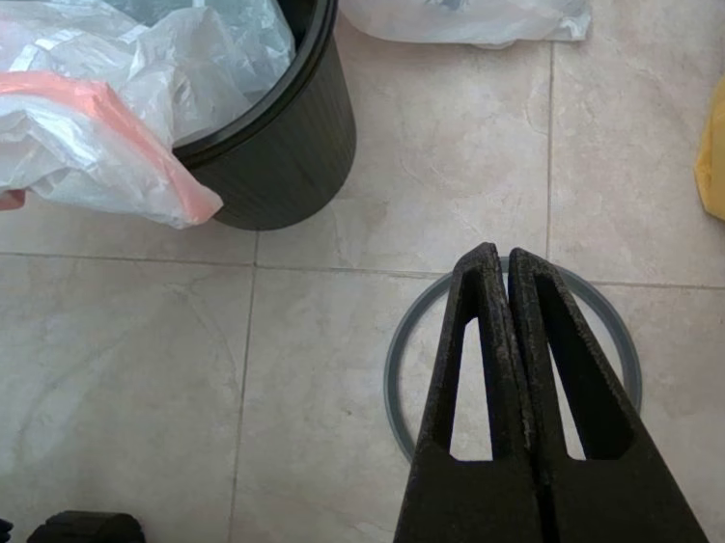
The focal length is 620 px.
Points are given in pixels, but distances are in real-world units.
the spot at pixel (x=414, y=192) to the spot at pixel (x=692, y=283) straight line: 297 mm
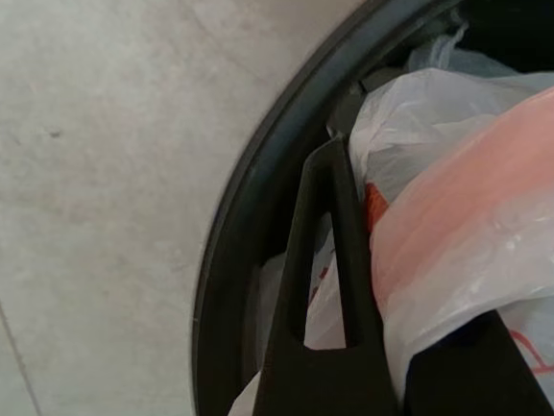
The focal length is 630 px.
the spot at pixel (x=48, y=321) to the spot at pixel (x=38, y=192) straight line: 90 mm
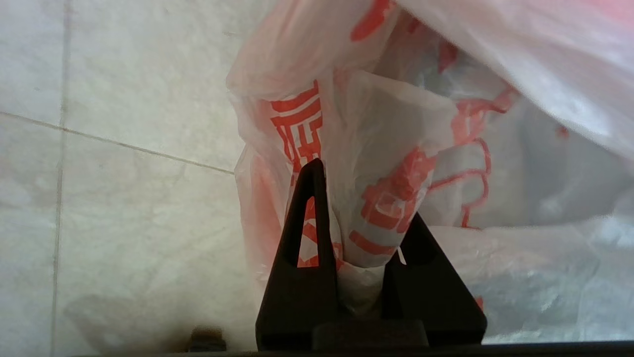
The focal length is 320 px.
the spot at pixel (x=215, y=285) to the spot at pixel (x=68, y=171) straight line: 222 mm
